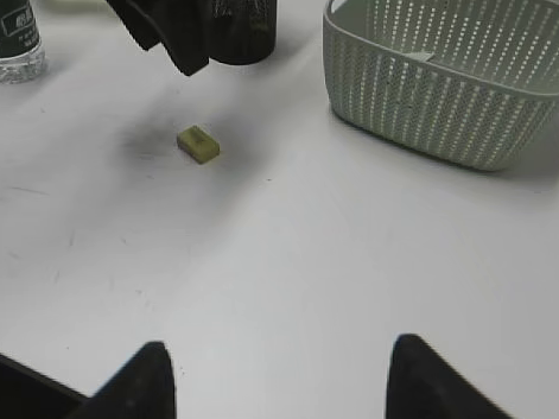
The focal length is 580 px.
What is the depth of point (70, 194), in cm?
45.4
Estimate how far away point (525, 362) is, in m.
0.380
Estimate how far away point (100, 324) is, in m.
0.385
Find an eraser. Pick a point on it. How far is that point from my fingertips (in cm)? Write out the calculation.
Where the fingertips would meet: at (284, 383), depth ≈ 12.1 cm
Eraser: at (197, 143), depth ≈ 48.2 cm
Forward = object depth - fingertip depth = 48.2 - 12.1 = 36.1 cm
Right of the fingertips ≈ -7.5 cm
Down from the fingertips ≈ -12.4 cm
Total distance = √(forward² + right² + down²) = √(36.1² + (-7.5)² + (-12.4)²) = 38.9 cm
